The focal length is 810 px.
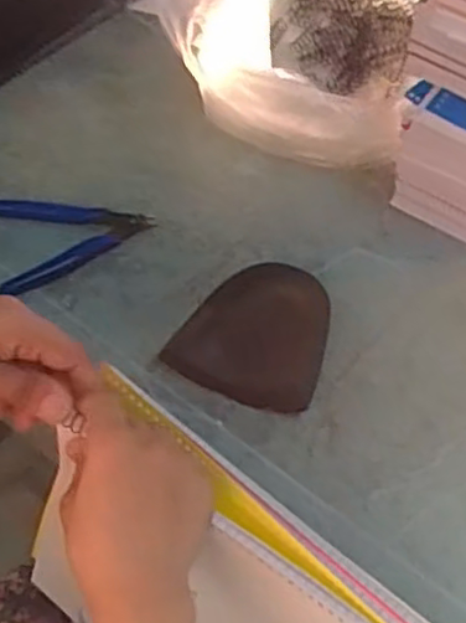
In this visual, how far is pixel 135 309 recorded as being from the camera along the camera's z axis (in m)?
0.600

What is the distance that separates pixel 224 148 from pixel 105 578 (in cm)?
42.6

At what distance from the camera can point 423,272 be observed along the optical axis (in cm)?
61.3

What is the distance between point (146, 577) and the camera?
0.365 m

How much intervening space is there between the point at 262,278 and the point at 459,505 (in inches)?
8.02

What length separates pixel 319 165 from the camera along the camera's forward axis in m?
0.668

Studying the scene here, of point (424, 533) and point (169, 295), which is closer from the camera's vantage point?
point (424, 533)

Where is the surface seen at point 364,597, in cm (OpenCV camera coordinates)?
(6.9, 14.9, 40.7)

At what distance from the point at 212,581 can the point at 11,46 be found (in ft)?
1.912

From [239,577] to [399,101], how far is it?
15.05 inches

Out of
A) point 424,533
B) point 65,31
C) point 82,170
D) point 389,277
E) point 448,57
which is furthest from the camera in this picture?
point 65,31

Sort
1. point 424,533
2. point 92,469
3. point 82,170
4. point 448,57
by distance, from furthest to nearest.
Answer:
point 82,170, point 448,57, point 424,533, point 92,469

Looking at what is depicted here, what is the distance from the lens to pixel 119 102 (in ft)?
2.450

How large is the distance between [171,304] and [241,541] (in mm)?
235

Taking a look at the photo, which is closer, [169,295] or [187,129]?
[169,295]

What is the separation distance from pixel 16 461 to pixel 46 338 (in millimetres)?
856

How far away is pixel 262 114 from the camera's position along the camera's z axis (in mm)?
661

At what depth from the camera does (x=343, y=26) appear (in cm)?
78.9

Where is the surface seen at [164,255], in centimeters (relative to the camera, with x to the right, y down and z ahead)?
(-5.2, -4.3, 62.8)

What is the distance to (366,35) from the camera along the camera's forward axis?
0.776 metres

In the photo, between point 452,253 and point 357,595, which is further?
point 452,253

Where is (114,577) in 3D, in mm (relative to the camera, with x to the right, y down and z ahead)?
(-55, 123, 366)

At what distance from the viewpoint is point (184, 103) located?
28.89 inches
